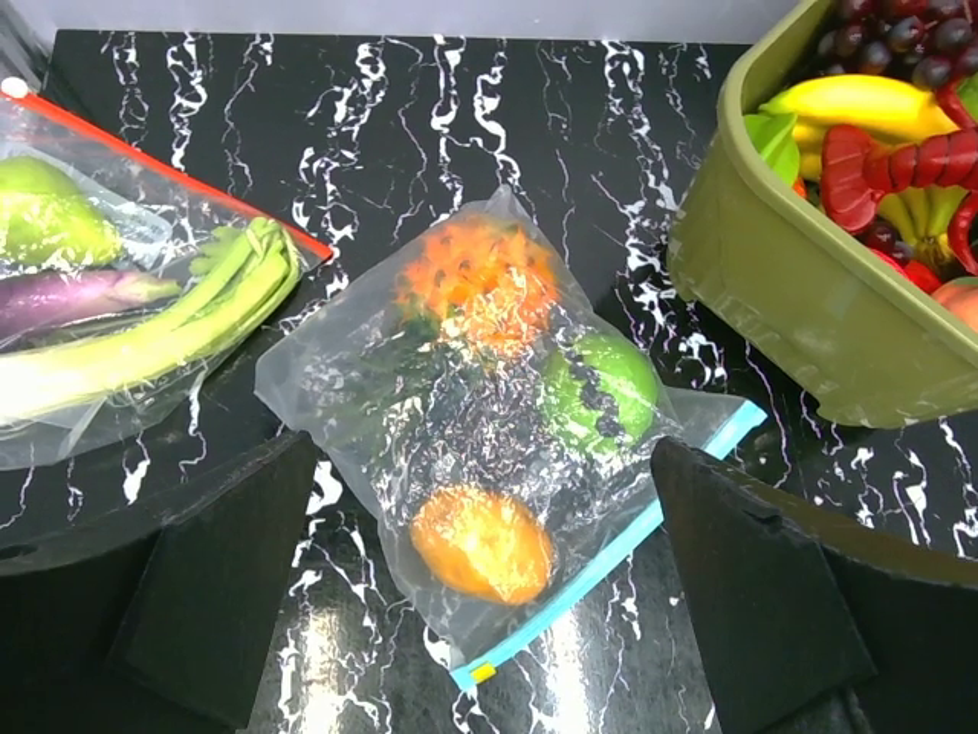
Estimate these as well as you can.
**What is the remaining forward travel for the fingers to reach the orange pineapple, in millimeters? Digits only.**
192

**What's the remaining forward stroke to the yellow-orange fruit, in millimeters? Digits only.**
69

**How far does the bag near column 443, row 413 lie from the point of view of this shot, in millimeters? Digits only.**
366

**I'm aiming for the green ball: left or right from here?**
right

**Give the horizontal offset in the image from the fingertips to the yellow-orange fruit. [millimeters]**
4 left

**Should the jaws be shifted right to match up with the bag? Return a boolean.**
False

**How far back from the lens is the orange-red zip, in millimeters? Digits only.**
460

